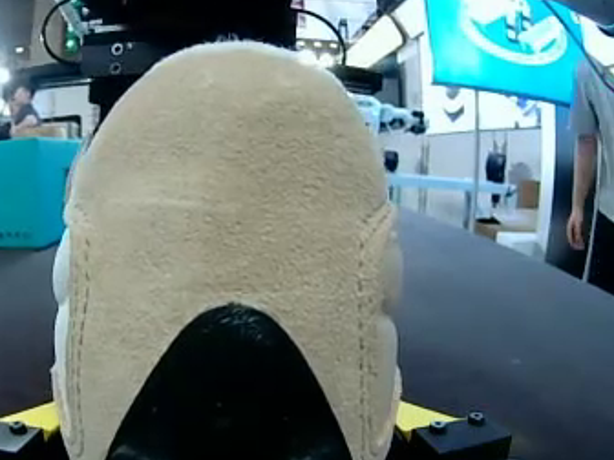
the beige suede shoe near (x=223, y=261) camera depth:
0.060 meters.
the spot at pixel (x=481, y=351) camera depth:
0.217 meters.
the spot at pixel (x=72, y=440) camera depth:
0.054 meters.
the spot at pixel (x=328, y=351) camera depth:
0.062 meters.
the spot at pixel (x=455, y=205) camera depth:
4.033 meters.
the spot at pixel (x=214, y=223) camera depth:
0.060 meters.
